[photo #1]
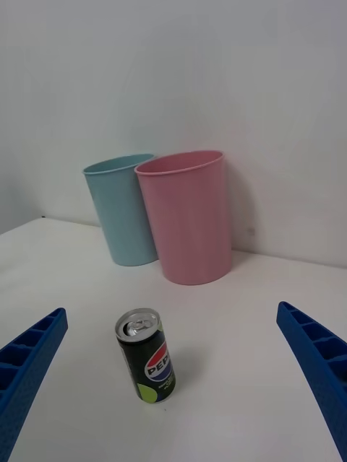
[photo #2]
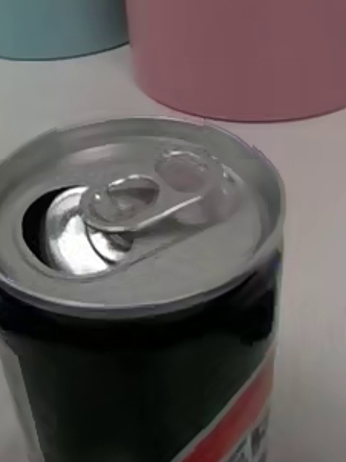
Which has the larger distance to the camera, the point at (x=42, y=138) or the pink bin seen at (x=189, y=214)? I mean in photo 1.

point at (x=42, y=138)

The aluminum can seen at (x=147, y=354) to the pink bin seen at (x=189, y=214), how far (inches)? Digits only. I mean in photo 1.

9.6

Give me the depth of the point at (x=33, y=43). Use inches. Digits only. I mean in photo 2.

15.3

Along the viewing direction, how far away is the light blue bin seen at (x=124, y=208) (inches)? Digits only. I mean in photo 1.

23.0

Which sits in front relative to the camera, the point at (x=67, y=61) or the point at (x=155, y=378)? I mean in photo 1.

point at (x=155, y=378)

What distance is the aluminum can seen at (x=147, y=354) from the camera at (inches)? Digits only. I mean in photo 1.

12.1

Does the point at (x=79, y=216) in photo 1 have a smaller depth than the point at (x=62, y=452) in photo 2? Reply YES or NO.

NO

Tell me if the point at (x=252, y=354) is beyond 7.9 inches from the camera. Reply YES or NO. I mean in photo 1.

YES

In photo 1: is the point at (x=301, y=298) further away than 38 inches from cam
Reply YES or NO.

NO

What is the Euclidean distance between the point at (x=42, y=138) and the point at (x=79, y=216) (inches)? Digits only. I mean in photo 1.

10.9

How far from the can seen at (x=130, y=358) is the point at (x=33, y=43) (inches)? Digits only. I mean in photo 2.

13.6

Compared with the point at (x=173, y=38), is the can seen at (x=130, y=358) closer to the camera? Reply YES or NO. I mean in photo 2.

YES

